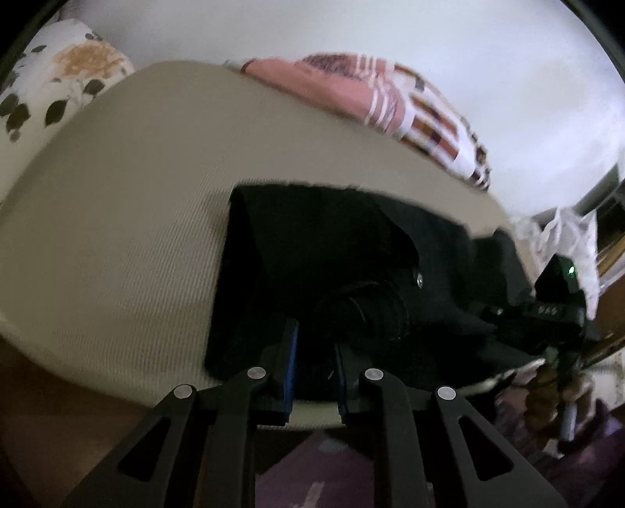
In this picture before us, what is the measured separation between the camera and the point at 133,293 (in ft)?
0.481

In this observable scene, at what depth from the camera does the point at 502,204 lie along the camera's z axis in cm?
80.7

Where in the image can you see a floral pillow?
(58,78)

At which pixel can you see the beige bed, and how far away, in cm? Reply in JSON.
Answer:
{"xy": [136, 203], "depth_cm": 17.8}

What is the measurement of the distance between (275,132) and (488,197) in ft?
2.351

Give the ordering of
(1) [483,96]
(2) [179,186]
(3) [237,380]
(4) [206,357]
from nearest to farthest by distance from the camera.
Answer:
1. (3) [237,380]
2. (4) [206,357]
3. (2) [179,186]
4. (1) [483,96]

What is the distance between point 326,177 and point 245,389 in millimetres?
282

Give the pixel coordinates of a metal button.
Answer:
(419, 279)

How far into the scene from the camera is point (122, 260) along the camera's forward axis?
153 mm

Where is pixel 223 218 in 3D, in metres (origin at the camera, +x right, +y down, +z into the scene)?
(-0.083, -0.043, 0.211)

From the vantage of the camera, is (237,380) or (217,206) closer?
(237,380)

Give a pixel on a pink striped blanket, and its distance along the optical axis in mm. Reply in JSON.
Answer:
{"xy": [371, 97], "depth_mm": 374}

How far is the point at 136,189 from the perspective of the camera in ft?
0.601

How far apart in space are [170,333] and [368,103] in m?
0.476

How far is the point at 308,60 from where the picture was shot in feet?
1.421

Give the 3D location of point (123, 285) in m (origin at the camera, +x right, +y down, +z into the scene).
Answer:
(-0.148, 0.016, 0.145)

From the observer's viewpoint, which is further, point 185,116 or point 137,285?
point 185,116

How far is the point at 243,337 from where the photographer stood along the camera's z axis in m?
0.147

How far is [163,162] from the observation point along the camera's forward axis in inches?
8.26

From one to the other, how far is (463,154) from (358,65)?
0.352 metres

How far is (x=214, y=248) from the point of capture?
194 mm
